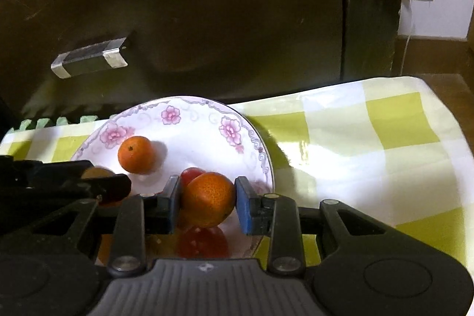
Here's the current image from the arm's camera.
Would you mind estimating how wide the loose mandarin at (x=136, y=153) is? roughly 1.4 inches
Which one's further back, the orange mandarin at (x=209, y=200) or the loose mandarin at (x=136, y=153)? the loose mandarin
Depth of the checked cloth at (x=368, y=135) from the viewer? roughly 7.6 inches
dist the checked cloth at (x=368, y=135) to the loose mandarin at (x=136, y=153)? roughly 7.6 inches
